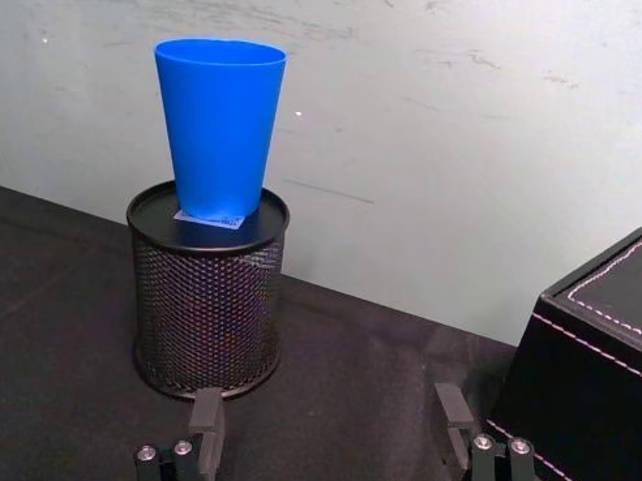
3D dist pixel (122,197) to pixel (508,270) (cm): 57
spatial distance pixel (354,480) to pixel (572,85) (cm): 42
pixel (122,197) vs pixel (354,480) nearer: pixel (354,480)
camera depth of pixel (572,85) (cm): 50
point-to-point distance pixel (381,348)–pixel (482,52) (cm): 33
